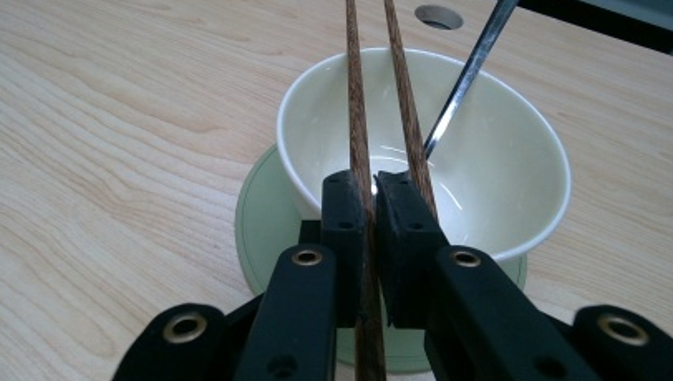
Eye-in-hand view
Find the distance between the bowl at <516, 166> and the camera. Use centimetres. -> 17.2 centimetres
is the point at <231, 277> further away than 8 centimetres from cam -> yes
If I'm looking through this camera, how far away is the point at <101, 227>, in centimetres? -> 18.4 centimetres
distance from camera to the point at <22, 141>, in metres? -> 0.212 metres
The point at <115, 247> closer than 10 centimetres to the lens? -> no
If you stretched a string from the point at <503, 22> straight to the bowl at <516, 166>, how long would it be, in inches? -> 2.9 inches
